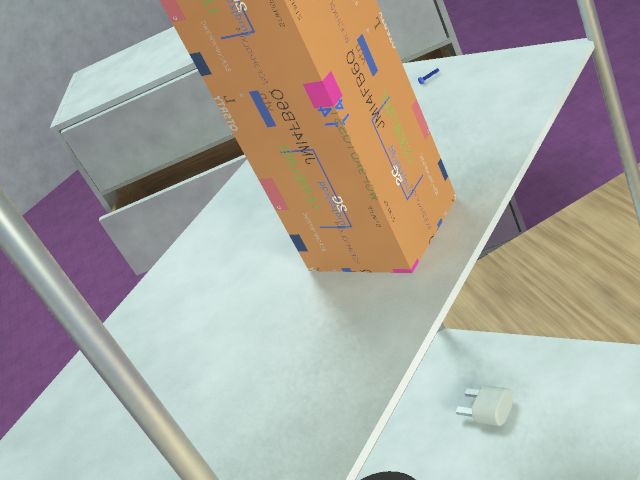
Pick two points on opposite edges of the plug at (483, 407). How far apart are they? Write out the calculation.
True span ≈ 3.3 cm
Endpoints: (481, 422), (487, 386)
Span in pixels = √((487 − 481)² + (422 − 386)²) = 36 px
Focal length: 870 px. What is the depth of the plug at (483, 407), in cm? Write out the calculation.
Distance = focal length × true span / span in pixels = 870 × 3.3 / 36 = 79.8 cm
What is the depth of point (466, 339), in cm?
88.4
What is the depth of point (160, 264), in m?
0.61
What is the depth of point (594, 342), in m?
0.81
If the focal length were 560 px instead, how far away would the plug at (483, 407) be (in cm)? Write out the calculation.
Distance = focal length × true span / span in pixels = 560 × 3.3 / 36 = 51.3 cm
